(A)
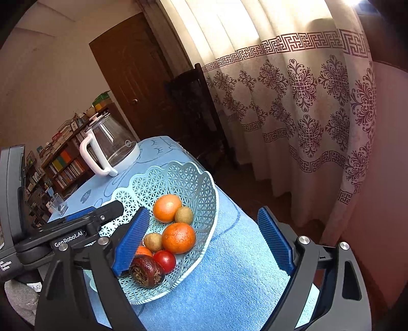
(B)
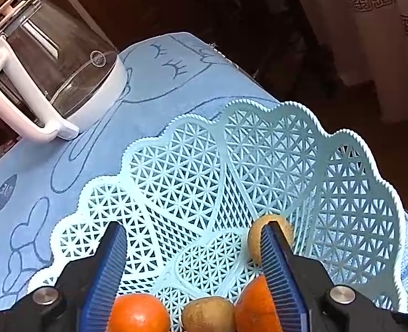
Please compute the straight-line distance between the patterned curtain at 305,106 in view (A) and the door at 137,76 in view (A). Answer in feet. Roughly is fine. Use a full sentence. As the crow flies, the patterned curtain at 305,106 in view (A) to the door at 137,76 in view (A) is 6 ft.
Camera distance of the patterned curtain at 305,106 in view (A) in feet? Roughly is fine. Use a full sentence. The patterned curtain at 305,106 in view (A) appears at a camera distance of 1 ft.
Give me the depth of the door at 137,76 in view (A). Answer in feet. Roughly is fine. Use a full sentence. The door at 137,76 in view (A) sits 5 ft from the camera.
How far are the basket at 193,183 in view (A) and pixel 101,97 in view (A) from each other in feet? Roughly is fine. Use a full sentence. The 3D distance between the basket at 193,183 in view (A) and pixel 101,97 in view (A) comes to 6 ft.
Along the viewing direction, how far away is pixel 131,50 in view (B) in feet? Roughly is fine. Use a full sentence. In camera coordinates, pixel 131,50 in view (B) has a depth of 2 ft.
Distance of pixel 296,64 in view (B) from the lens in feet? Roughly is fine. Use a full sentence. Pixel 296,64 in view (B) appears at a camera distance of 4 ft.
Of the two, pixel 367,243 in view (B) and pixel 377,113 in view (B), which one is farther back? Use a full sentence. Ranking pixel 367,243 in view (B) and pixel 377,113 in view (B) by depth, the farther comes out as pixel 377,113 in view (B).
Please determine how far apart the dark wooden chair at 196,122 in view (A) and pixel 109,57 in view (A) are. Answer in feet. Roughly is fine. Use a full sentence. The real-world distance between the dark wooden chair at 196,122 in view (A) and pixel 109,57 in view (A) is approximately 5 ft.
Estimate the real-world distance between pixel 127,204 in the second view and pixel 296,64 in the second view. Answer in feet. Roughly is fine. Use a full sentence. The straight-line distance between pixel 127,204 in the second view and pixel 296,64 in the second view is 4 ft.
